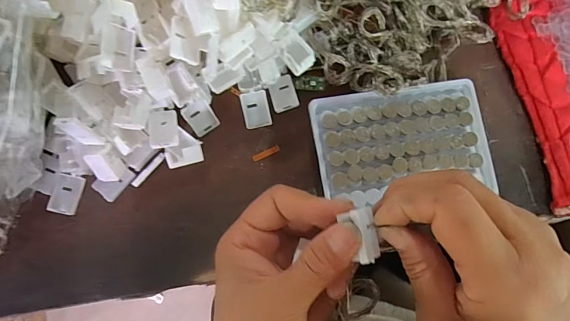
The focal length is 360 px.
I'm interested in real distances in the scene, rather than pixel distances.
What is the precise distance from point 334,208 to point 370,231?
22 millimetres

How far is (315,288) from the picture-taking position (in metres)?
0.179

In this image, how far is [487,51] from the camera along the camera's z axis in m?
0.302

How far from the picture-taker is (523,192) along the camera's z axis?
0.939ft

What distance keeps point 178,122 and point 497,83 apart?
25.8 centimetres

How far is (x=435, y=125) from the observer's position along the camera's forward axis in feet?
0.916

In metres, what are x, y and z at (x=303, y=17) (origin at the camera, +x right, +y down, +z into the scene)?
(0.012, -0.096, 0.245)

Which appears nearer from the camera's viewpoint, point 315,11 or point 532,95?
point 315,11

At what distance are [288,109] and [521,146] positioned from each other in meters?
0.192

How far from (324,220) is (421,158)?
4.65 inches

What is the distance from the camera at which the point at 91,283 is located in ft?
0.863

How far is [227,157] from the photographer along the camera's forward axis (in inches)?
11.07

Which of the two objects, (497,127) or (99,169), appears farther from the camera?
(497,127)

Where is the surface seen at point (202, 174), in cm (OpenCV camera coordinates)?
(-6.3, 1.1, 27.9)

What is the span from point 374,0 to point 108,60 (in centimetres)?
18.3

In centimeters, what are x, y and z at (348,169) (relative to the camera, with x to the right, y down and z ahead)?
(4.7, 0.6, 27.0)

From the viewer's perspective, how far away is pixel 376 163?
10.66 inches

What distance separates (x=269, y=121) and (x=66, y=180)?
155 millimetres

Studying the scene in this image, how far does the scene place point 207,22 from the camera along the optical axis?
0.727 feet

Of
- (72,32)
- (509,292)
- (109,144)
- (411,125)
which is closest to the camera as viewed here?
(509,292)

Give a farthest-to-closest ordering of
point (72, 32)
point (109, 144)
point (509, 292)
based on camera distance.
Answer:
point (109, 144) → point (72, 32) → point (509, 292)

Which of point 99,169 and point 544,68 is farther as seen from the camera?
point 544,68

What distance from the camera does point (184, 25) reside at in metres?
0.232
